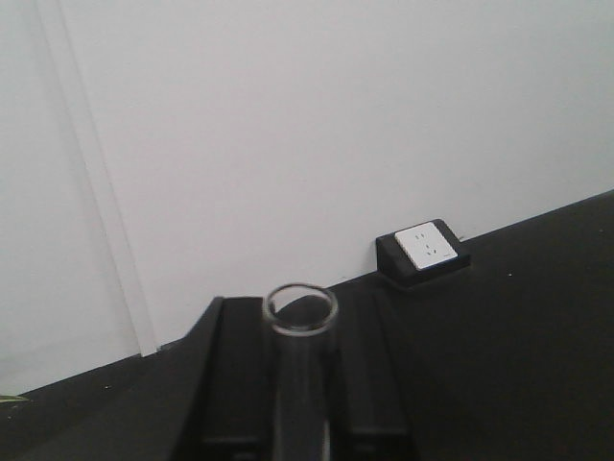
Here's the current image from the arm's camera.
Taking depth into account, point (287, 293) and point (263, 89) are 68.0 centimetres apart.
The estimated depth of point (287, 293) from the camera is 11.5 centimetres.
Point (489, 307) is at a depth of 76.8 centimetres.
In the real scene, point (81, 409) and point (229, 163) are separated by 41.9 centimetres, point to point.
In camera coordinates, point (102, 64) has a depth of 65.8 centimetres.
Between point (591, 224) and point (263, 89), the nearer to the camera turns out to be point (263, 89).
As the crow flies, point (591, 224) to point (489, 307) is 39.7 centimetres.
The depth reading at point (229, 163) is 76.8 centimetres.
